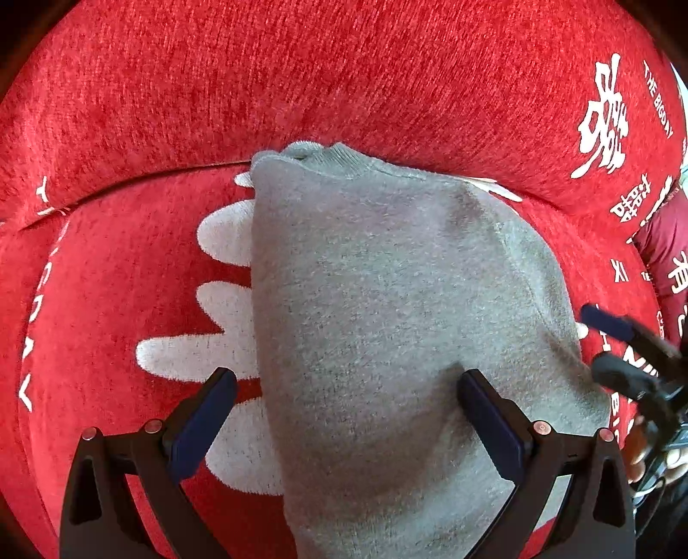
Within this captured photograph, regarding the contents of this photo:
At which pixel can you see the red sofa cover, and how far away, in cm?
(344,86), 12.1 cm

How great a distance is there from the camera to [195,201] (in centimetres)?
16.6

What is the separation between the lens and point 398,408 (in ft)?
0.377

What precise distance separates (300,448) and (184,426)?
2.25 inches

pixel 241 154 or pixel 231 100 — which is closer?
pixel 231 100

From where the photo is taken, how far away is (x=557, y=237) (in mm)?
262

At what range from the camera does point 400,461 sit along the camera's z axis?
0.344 feet

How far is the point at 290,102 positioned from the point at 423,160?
115 mm

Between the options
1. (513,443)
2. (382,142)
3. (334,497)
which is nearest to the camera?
(513,443)

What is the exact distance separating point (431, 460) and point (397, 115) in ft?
0.664

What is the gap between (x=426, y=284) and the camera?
147 mm

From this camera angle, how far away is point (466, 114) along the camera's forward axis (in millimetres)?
142

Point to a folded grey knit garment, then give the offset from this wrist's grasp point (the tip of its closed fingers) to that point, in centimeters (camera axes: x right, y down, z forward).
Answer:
(387,310), offset (2.2, -2.6, 0.5)

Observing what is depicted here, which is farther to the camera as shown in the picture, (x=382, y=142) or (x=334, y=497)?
(x=382, y=142)

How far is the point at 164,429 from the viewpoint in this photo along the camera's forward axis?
6.6cm

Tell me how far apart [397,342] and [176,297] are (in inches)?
5.06

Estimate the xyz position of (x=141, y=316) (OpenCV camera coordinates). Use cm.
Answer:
(-12.2, 1.4, 12.4)

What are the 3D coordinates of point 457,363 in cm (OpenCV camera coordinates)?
(6.0, 3.8, 12.9)

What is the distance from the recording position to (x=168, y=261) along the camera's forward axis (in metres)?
0.143
